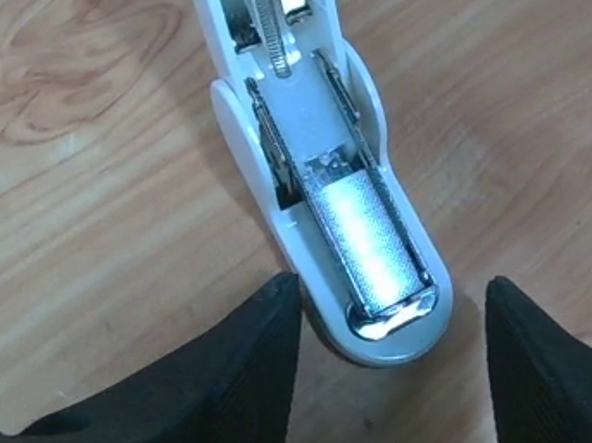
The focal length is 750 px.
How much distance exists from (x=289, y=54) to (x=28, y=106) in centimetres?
5.9

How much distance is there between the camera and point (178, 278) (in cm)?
15.6

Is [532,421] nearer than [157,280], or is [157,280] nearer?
[532,421]

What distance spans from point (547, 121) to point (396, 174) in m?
0.04

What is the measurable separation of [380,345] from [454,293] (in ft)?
0.07

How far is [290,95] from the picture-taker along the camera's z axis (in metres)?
0.14

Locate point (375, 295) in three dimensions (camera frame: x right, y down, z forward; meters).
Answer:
(0.016, 0.014, 0.143)

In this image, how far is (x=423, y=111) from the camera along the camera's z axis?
16.8cm

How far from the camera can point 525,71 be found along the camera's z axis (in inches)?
6.78

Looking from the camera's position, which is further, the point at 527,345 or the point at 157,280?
the point at 157,280

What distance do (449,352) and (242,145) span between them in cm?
6.0

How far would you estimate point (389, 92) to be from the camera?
0.17 metres

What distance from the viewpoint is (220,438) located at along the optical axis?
87 millimetres

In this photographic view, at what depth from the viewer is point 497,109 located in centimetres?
16.9

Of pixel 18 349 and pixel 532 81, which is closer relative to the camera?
pixel 18 349

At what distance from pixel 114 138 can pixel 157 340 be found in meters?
0.04

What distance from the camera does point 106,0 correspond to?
0.560 feet

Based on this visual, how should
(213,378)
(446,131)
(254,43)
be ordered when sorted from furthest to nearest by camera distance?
1. (446,131)
2. (254,43)
3. (213,378)

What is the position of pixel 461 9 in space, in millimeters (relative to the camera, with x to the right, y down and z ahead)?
(40, -51, 175)

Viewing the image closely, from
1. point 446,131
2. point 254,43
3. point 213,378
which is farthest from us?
point 446,131

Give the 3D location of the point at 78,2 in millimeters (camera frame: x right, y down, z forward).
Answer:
(-47, -48, 170)

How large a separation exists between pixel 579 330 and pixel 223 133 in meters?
0.09

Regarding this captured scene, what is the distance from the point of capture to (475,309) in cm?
15.7
